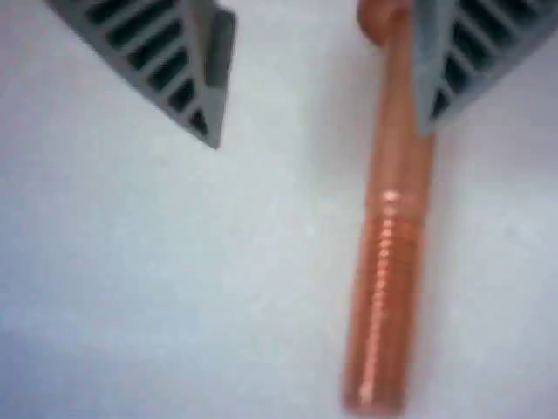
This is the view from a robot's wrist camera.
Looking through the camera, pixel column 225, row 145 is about 133 millimetres away.
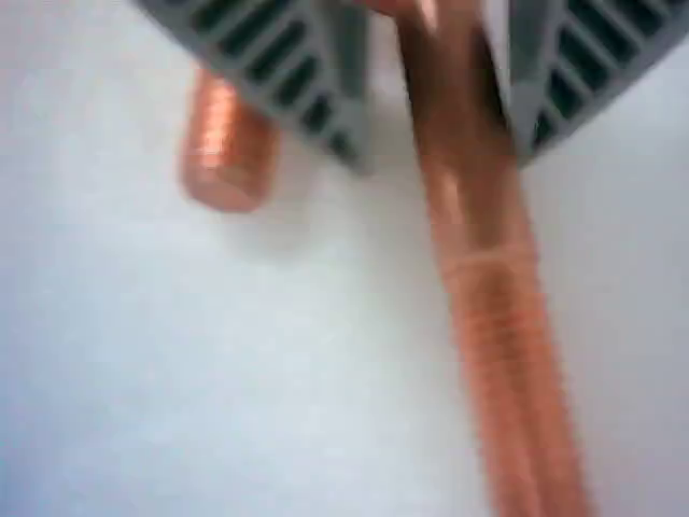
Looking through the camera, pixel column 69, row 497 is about 155 millimetres away.
